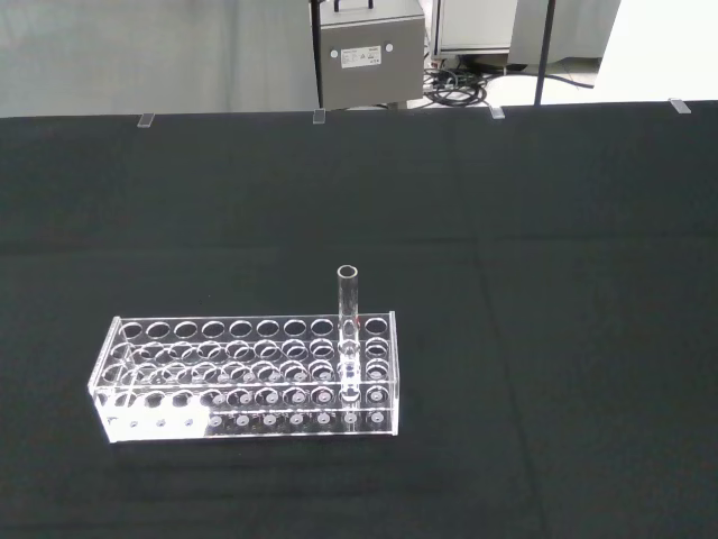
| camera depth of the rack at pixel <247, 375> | 59.0 cm |
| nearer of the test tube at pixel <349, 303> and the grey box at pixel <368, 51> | the test tube |
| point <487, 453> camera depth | 58.8 cm |
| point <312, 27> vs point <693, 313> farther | point <312, 27> |
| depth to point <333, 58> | 180.0 cm |
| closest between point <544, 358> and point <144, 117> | point <544, 358> |
